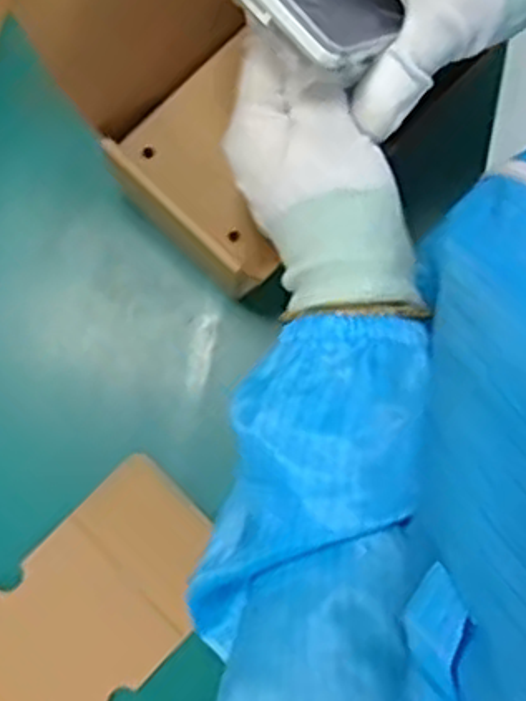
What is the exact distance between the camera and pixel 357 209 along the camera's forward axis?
0.35 m

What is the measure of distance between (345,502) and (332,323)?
0.07 meters

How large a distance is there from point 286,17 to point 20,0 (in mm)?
100

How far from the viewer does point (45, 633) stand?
0.48 metres

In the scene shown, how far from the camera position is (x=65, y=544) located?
0.49m

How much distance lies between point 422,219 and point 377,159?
0.18 meters

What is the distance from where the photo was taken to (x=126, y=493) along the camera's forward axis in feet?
1.62

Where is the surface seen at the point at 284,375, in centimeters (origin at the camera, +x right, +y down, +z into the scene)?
(0.8, 0.8, 34.8)

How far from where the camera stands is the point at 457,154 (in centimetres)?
52.3

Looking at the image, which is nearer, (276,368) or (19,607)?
(276,368)

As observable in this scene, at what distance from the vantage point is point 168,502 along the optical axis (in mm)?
497

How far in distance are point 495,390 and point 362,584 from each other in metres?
0.10

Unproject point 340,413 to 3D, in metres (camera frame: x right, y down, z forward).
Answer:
(0.026, 0.021, 0.333)

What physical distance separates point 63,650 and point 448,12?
340 millimetres

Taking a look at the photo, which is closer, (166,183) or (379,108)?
(379,108)

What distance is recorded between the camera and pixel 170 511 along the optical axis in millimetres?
496

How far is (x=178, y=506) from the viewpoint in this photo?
498 mm

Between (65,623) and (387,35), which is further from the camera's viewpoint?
(65,623)

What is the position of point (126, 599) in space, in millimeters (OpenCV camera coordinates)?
(-66, 119, 489)

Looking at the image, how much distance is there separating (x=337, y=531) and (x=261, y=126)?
6.03 inches

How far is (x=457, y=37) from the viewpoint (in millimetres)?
353
